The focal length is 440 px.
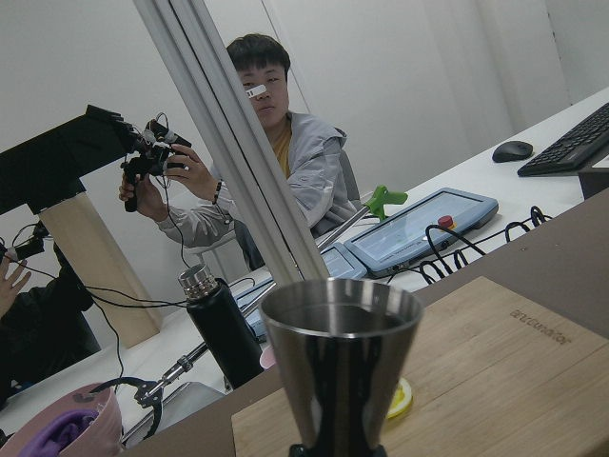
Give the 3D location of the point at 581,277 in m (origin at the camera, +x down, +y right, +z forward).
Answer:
(0.050, 0.295, 0.470)

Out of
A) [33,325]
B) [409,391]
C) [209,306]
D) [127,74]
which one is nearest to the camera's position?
[409,391]

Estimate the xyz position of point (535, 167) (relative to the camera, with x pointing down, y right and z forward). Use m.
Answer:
(-0.144, 0.518, 0.995)

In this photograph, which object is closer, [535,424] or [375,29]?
[535,424]

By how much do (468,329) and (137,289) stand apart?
900 millimetres

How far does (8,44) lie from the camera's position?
2.03 meters

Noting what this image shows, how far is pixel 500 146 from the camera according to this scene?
1191 millimetres

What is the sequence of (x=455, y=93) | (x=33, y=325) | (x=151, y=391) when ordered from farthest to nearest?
1. (x=455, y=93)
2. (x=33, y=325)
3. (x=151, y=391)

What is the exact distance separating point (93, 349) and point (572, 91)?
2.20m

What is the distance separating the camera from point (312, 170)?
1.22 m

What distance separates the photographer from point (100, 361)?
112.1 cm

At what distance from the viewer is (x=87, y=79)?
2136mm

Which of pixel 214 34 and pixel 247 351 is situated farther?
pixel 247 351

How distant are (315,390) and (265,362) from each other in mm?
537

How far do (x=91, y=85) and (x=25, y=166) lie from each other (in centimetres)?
135.7

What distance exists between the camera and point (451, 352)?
427 millimetres

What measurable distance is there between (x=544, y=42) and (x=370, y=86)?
0.87 meters

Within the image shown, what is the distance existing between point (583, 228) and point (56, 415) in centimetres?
86.6

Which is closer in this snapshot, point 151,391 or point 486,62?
point 151,391

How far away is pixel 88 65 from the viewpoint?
2.12 m

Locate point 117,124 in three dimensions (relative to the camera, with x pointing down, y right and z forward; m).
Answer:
(-0.247, -0.434, 1.023)

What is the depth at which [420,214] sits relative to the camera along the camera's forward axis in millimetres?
1013

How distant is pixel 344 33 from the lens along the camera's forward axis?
2.39 meters
